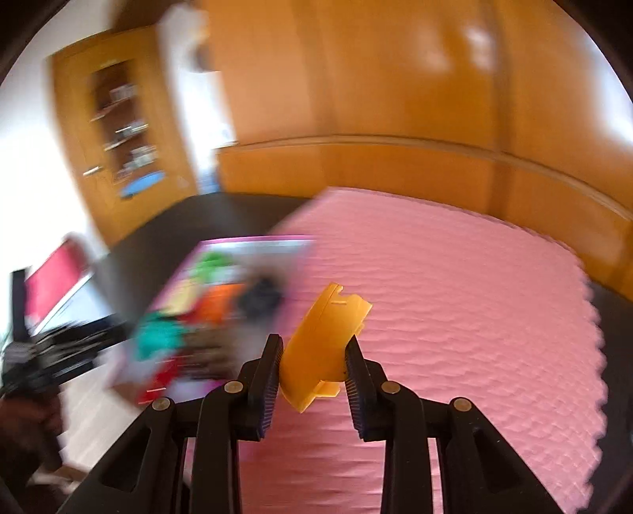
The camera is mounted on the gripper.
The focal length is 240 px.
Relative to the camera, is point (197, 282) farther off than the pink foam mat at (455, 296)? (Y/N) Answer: Y
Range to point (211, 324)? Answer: approximately 27.9 cm
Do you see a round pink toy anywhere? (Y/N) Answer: N
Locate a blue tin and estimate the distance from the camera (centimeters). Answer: I don't see any blue tin in this image.
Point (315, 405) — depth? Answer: approximately 19.6 cm
